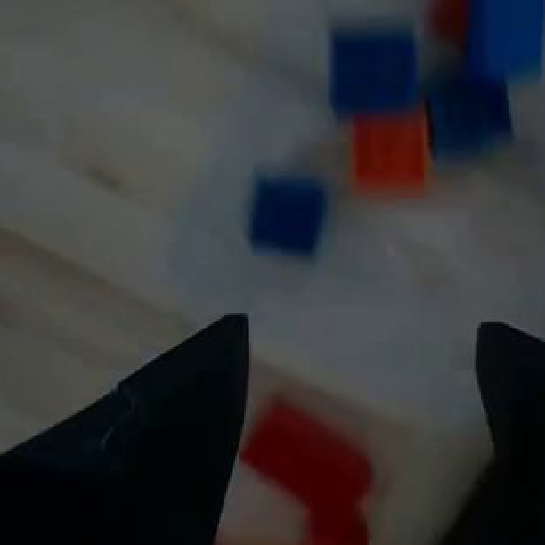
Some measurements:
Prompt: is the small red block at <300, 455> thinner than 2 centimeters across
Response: no

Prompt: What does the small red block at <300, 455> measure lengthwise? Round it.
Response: about 6 centimeters

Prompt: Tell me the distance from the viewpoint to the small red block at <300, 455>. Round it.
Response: about 29 centimeters

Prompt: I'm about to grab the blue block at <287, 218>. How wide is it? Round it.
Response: about 3 centimeters

